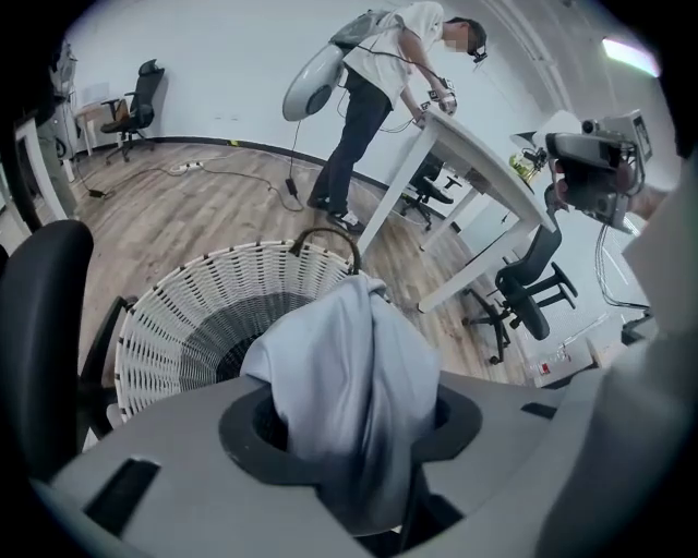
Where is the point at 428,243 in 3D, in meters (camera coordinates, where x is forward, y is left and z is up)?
(1.372, -0.701, 0.330)

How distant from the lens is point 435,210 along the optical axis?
240.1cm

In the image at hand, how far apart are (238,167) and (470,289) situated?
2299 mm

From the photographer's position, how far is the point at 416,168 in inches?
19.23

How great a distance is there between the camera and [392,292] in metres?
0.924

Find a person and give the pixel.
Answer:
[382, 77]

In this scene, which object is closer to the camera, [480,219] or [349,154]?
[349,154]

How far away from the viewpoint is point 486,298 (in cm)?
149.4

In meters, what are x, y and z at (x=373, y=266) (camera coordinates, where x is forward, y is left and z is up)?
(1.000, -0.147, 0.086)

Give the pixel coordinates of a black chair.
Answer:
(38, 328)

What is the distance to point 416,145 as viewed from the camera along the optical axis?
441mm

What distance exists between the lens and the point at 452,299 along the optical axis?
1144mm

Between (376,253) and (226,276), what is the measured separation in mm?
964

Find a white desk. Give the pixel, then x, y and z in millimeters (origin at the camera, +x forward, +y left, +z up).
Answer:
(480, 158), at (366, -413, 386)

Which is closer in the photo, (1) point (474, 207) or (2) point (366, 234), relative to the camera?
(2) point (366, 234)

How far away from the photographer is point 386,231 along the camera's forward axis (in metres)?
1.352

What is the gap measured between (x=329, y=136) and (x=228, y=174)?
3.996ft

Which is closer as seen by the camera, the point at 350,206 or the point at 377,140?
the point at 350,206

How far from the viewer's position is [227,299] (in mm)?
263

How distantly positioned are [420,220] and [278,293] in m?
2.025
